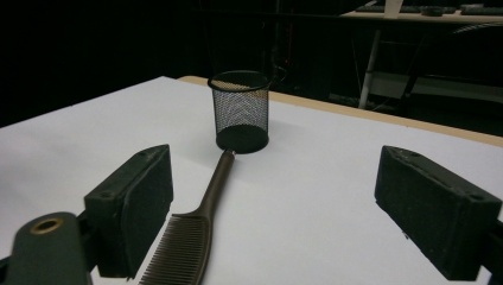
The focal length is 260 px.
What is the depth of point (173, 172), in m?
0.340
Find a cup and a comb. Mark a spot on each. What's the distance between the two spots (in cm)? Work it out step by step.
Cup: pixel (240, 133), depth: about 36.1 cm
Comb: pixel (177, 266), depth: about 21.3 cm
Offset in the image plane: about 12.4 cm
Depth offset = 36.1 - 21.3 = 14.8 cm
Straight-line distance = sqrt(offset in the image plane^2 + depth offset^2) = sqrt(12.4^2 + 14.8^2) = 19.3 cm
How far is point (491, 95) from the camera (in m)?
1.154
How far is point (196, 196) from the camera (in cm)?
29.9
